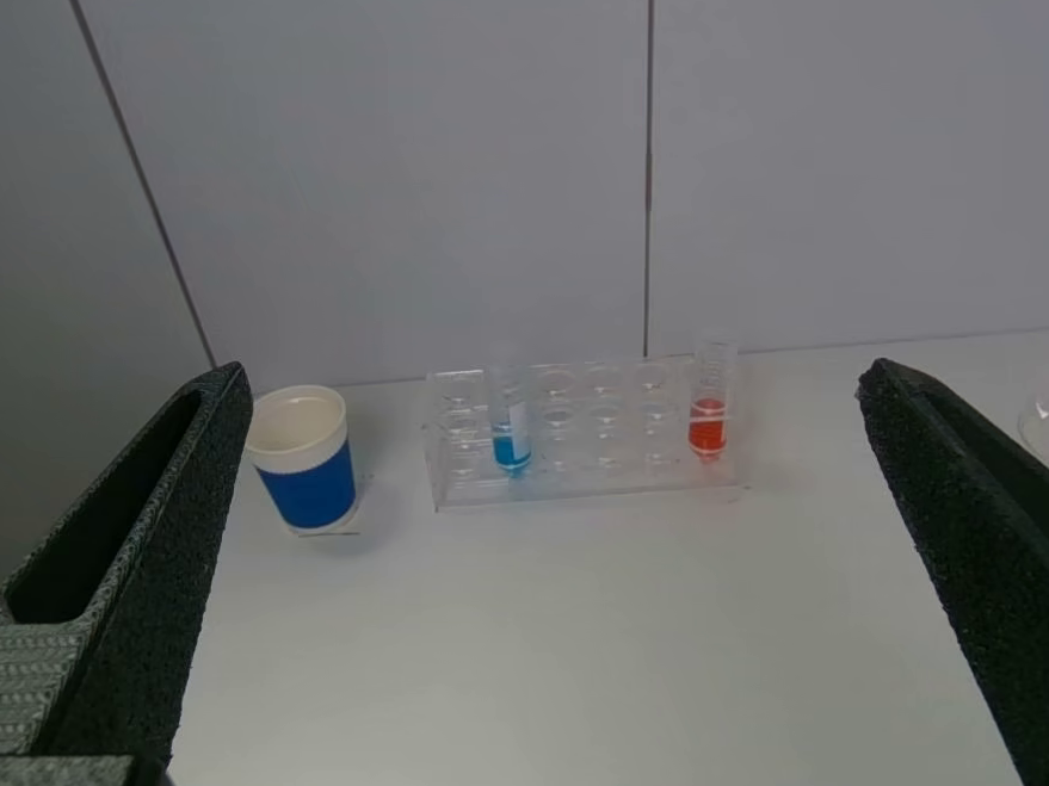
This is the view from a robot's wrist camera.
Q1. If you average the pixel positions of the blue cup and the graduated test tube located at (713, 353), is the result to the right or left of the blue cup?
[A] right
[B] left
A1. A

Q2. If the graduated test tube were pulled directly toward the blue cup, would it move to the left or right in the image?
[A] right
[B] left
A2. B

